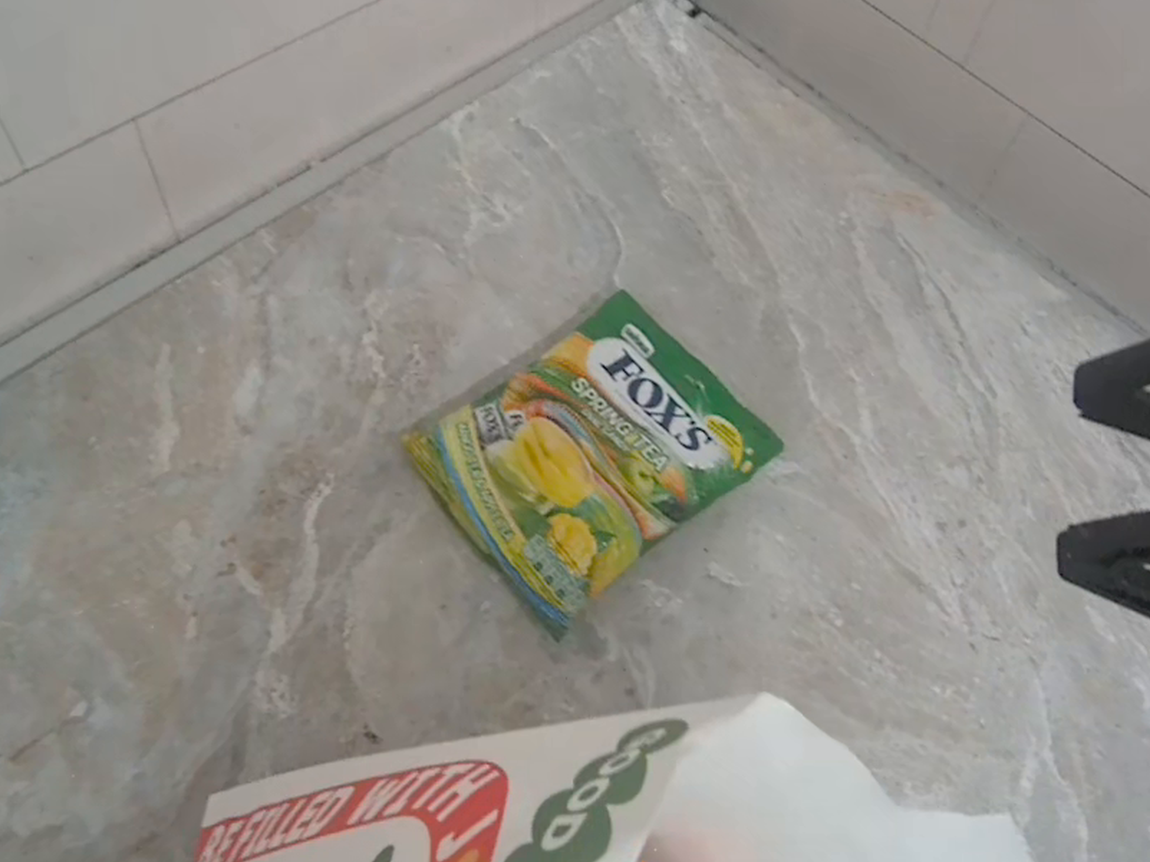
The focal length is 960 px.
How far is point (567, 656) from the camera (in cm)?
48.0
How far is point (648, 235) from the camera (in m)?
0.635
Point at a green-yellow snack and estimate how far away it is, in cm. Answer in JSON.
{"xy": [610, 439], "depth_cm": 51.2}
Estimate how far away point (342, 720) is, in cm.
44.7
